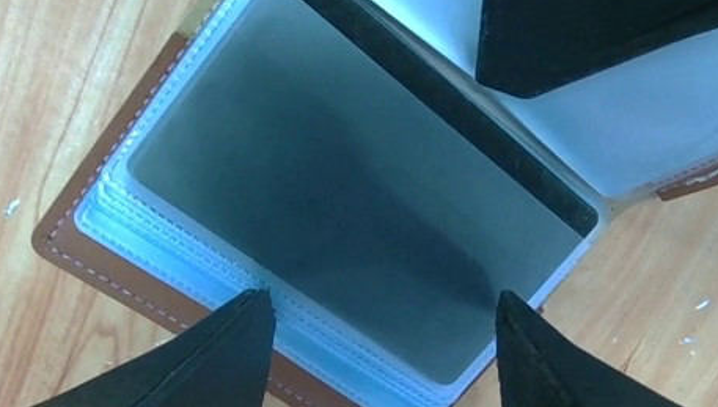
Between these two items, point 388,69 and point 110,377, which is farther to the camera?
point 388,69

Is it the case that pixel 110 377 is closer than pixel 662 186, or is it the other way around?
pixel 110 377

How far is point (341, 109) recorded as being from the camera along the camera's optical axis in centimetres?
13.6

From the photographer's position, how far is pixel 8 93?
0.142m

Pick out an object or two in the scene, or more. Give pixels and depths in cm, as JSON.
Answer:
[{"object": "grey credit card", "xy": [357, 190], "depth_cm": 14.3}, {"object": "holder", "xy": [87, 230], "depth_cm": 14.4}]

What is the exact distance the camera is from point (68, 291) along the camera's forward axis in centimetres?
15.6

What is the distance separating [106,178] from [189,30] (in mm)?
34

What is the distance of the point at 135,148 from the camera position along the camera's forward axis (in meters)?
0.133

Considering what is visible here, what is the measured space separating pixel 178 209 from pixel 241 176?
0.015 metres

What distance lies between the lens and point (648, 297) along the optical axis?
170mm

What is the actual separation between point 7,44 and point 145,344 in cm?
7.1

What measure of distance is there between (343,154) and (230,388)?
0.051m

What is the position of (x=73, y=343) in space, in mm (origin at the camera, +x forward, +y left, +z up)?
(160, 66, -32)

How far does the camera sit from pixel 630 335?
0.173 metres

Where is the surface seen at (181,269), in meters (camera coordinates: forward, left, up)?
(0.149, 0.038, -0.014)

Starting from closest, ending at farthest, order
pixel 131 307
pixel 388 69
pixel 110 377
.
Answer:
1. pixel 110 377
2. pixel 388 69
3. pixel 131 307

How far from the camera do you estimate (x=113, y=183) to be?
13.8 cm

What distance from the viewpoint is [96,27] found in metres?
0.140
